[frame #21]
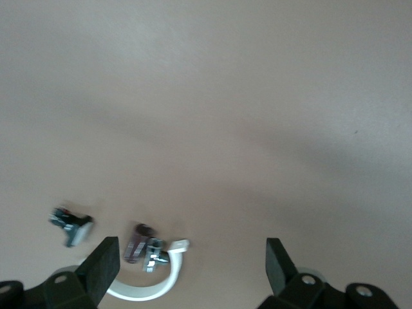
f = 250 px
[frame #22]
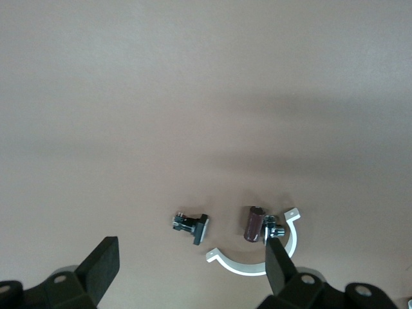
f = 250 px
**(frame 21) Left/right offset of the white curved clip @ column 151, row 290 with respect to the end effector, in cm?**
It's 8.9 cm to the left.

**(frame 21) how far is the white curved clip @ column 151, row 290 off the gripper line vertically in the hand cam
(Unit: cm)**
Nudge it 19.5 cm down.

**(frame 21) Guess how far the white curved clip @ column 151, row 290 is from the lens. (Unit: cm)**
About 43.5 cm from the camera.

